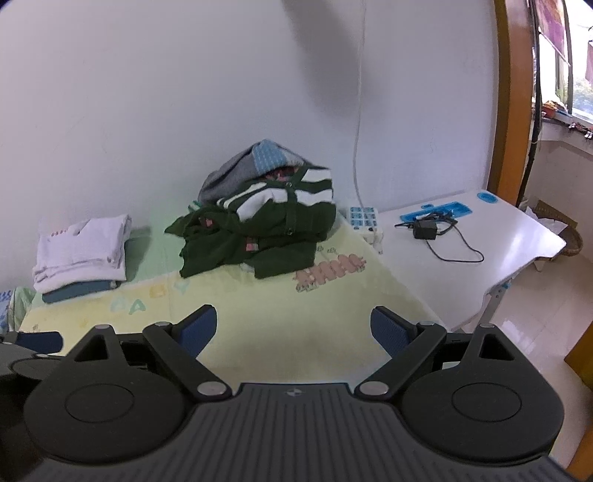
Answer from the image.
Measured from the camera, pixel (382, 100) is 71 cm away.
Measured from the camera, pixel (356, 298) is 39 cm away.
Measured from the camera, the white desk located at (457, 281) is 56 cm away.
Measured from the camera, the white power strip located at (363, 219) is 76 cm away.
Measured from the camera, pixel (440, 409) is 4 cm away.
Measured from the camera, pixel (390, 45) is 62 cm away.
